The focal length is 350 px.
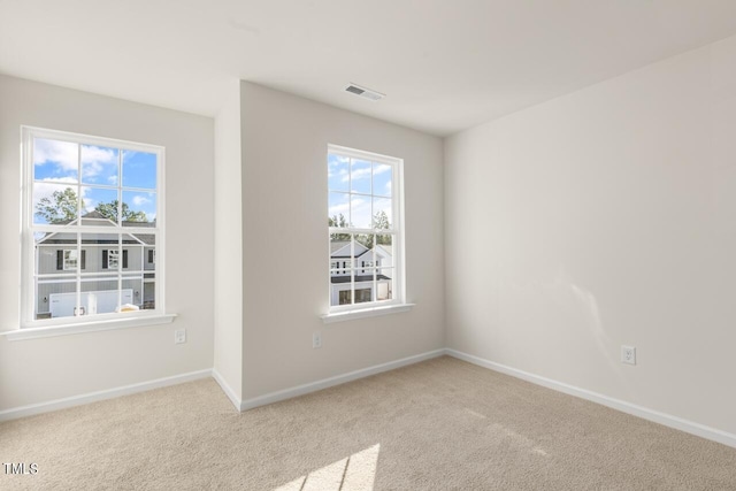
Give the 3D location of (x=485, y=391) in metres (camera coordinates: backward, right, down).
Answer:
(-3.05, 1.01, 1.26)

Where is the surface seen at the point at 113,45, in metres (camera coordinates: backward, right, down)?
(-2.26, -1.62, -1.27)

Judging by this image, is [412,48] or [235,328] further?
[235,328]

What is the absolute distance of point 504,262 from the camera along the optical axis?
352 cm

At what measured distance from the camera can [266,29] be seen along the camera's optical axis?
2.12 meters

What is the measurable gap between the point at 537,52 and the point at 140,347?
386cm

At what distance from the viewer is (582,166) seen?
9.55 ft

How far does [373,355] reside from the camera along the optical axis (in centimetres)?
349

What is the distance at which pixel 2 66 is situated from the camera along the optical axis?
2.47 meters

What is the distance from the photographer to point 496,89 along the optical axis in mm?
2904

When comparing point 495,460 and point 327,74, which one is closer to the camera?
point 495,460

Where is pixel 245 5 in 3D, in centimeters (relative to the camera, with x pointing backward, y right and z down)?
(-191, -66, -129)

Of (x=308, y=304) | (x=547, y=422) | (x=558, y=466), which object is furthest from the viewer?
(x=308, y=304)

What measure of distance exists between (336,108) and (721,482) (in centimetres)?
361

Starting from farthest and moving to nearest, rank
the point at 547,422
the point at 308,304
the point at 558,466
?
the point at 308,304
the point at 547,422
the point at 558,466

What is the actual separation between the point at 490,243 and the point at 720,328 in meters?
1.80

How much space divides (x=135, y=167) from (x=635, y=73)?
13.5 ft

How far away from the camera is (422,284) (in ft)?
13.0

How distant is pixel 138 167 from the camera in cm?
318

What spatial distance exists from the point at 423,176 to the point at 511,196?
3.22ft

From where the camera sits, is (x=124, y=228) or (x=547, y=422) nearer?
(x=547, y=422)

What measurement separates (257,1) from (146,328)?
107 inches

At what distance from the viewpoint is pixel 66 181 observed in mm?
2881
